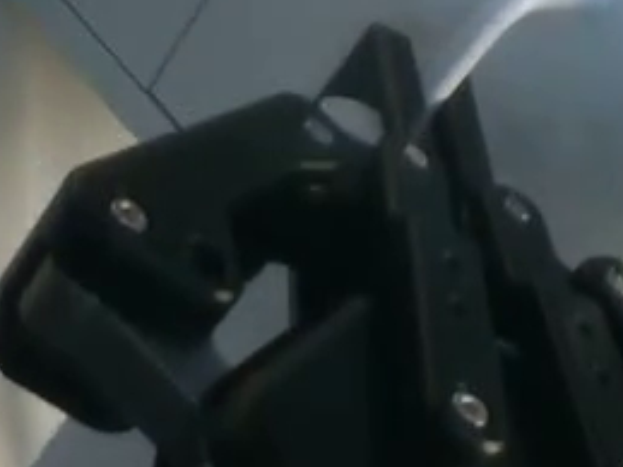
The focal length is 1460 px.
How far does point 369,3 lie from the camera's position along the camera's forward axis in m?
0.487

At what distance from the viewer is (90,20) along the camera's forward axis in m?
0.565

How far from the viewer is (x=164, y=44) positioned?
0.545 meters

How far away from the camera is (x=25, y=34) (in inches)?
25.03

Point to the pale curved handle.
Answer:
[520,10]
